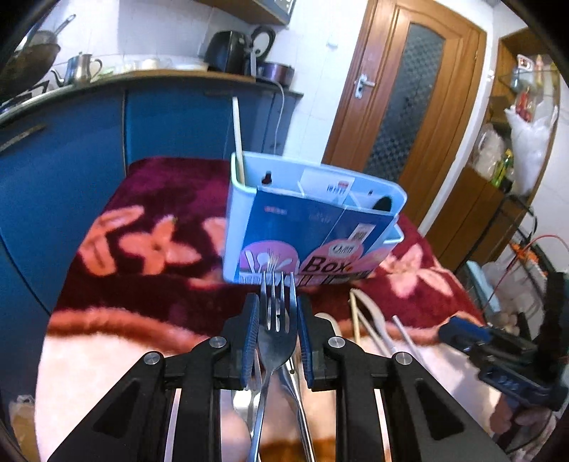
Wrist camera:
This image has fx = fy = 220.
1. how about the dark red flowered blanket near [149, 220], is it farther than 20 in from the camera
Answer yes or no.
No.
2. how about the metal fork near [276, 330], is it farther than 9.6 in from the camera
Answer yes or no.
No.
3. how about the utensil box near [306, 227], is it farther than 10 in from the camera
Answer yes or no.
No.
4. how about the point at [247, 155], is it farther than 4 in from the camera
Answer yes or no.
Yes.
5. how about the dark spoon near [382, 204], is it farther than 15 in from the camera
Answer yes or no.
No.
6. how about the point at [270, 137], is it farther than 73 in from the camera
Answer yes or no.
No.
